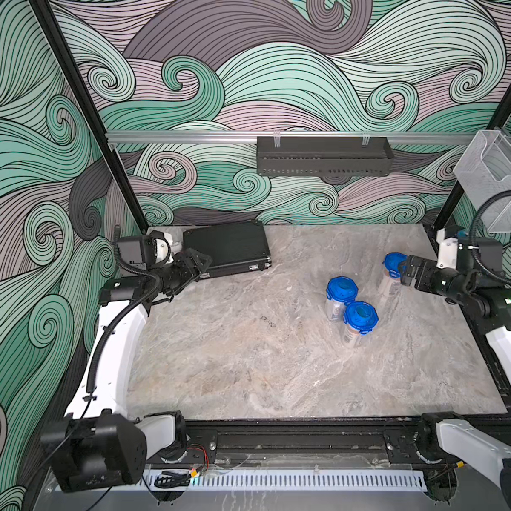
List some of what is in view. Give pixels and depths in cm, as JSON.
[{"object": "black ribbed case", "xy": [238, 247], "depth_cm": 113.4}]
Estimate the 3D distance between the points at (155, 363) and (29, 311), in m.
0.336
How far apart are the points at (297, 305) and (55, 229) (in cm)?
70.4
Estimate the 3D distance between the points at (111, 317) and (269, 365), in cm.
51.1
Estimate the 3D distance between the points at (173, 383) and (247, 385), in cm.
20.1
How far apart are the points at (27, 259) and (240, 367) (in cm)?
58.4
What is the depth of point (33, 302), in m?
0.719
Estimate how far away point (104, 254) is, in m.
1.011
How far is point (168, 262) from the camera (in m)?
0.687
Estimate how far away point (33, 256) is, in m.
0.719
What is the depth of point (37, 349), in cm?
73.3
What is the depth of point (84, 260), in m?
0.908
